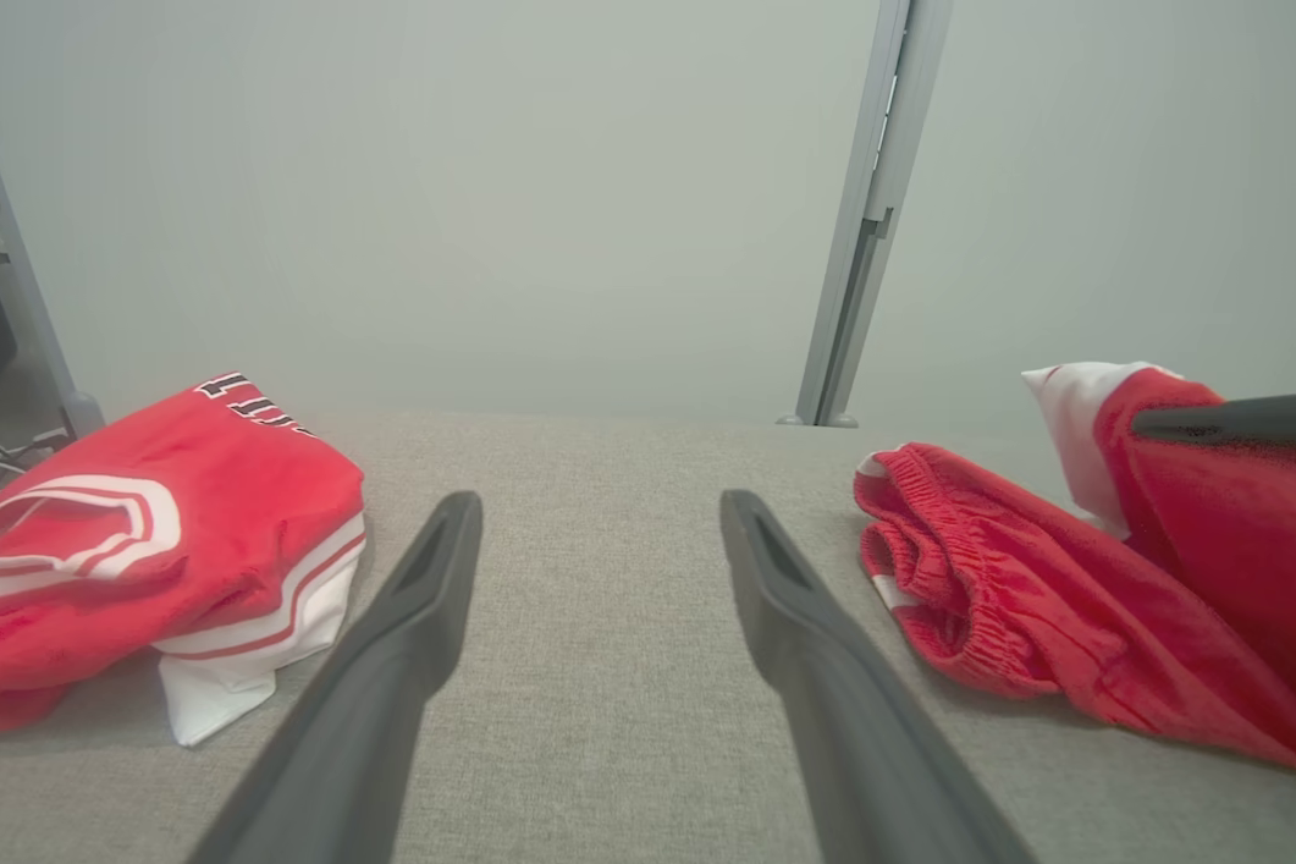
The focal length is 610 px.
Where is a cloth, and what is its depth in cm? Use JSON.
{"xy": [1200, 627], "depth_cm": 20.8}
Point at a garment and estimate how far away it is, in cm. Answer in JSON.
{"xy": [174, 535], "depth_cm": 22.7}
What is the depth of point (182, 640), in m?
0.205
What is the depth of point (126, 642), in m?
0.187
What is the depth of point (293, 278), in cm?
71.1
